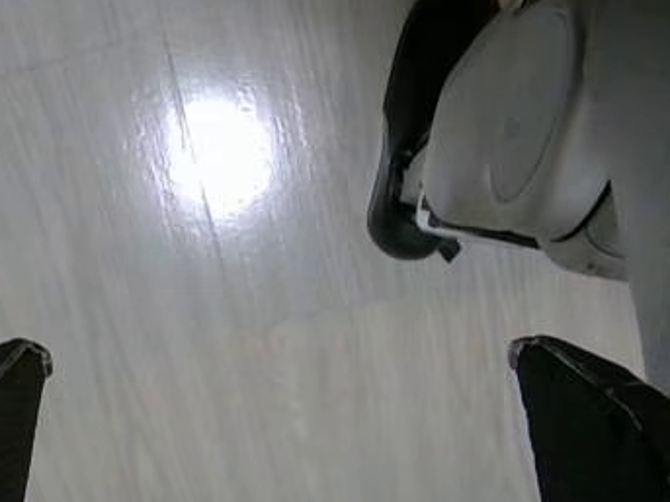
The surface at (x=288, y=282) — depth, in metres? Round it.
The surface at (x=288, y=282) sits about 0.66 metres away.
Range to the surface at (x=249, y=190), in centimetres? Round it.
That's 64 centimetres.
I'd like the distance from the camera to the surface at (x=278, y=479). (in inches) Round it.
Roughly 27 inches.
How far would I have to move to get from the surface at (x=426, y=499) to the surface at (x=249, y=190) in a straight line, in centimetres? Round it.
Around 31 centimetres.
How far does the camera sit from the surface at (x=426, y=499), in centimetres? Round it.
71 centimetres.
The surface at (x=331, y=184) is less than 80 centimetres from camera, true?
Yes
